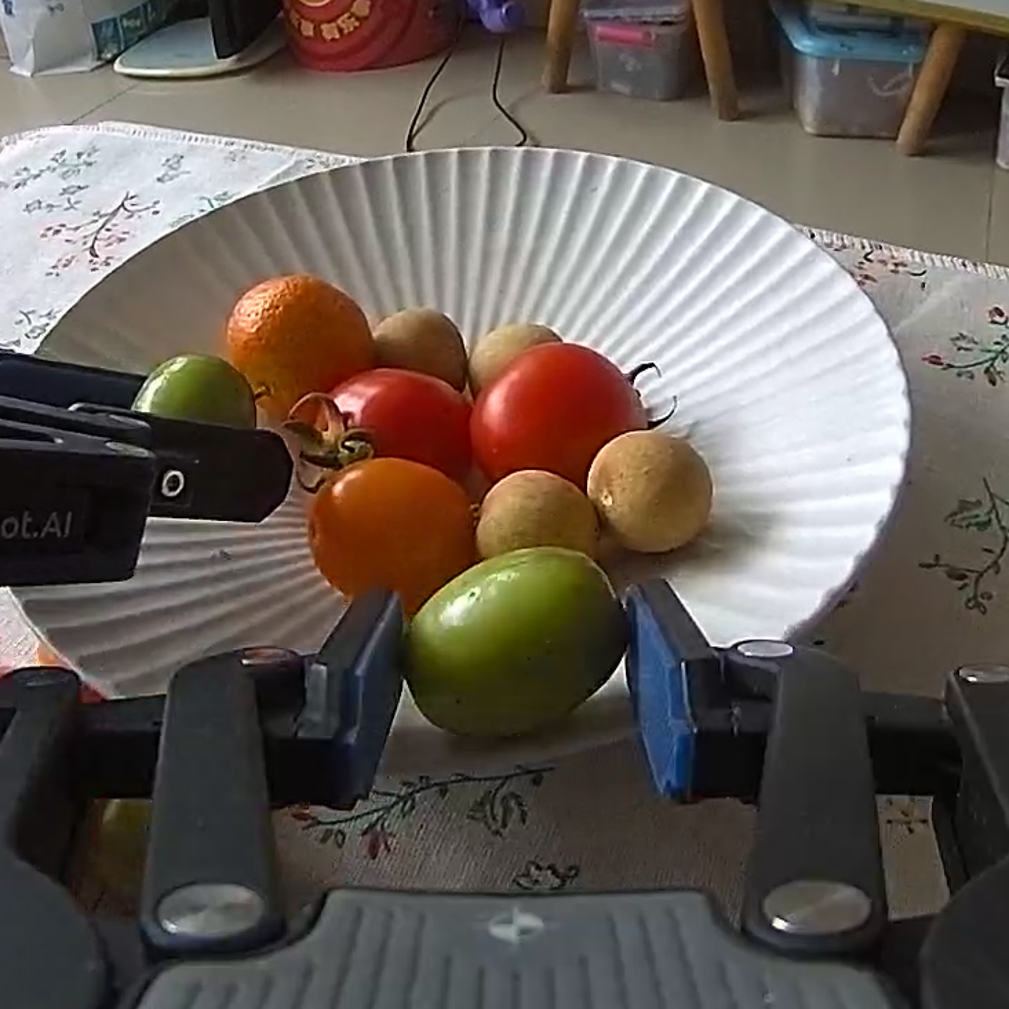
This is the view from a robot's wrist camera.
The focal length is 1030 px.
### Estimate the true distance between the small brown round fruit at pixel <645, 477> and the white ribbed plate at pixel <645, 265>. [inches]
Looks like 3.9 in.

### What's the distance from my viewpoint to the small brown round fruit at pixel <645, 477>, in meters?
Somewhere near 0.196 m.

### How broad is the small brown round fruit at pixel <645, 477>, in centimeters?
Around 2.3 cm across.

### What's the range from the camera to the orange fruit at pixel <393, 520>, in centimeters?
Close to 19.7 cm.

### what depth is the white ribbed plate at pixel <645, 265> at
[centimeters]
Estimated at 28.1 cm.

